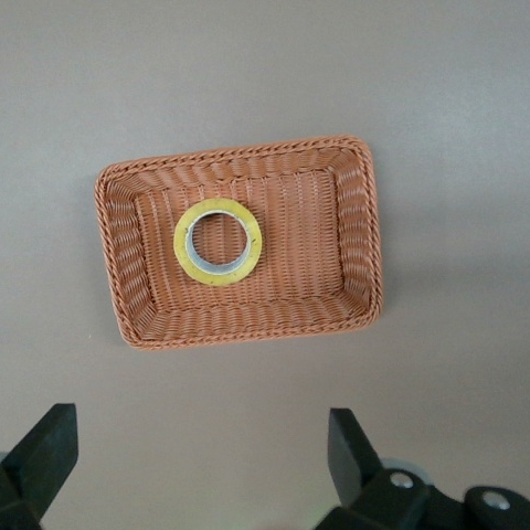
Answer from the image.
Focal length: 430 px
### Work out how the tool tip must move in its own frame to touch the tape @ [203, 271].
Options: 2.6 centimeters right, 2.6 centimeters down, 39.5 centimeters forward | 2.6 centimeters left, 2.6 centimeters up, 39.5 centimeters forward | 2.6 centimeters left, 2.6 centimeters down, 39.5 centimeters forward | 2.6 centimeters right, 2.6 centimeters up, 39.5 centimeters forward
2.6 centimeters left, 2.6 centimeters up, 39.5 centimeters forward

